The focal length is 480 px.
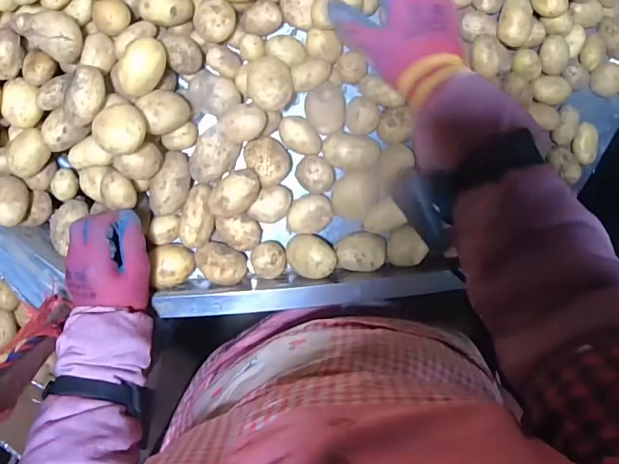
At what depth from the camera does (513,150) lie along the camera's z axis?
1.093 ft

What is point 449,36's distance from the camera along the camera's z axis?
371 millimetres

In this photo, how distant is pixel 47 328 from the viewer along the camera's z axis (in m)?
0.402

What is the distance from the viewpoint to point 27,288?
481 millimetres

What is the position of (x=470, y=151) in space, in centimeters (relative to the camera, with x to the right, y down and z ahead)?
(12.0, -5.9, 33.9)

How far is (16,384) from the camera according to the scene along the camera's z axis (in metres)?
0.321

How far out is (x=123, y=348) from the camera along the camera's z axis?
407 millimetres

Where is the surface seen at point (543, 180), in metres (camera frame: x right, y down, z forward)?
(0.161, -0.033, 0.302)

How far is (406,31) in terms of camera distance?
0.362m

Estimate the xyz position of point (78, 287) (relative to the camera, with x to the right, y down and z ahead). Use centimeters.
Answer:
(-22.4, 5.7, 42.7)

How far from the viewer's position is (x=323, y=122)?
1.591 ft

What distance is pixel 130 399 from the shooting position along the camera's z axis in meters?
0.407

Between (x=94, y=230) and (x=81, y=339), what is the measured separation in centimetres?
10.3

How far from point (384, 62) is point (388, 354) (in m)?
0.249
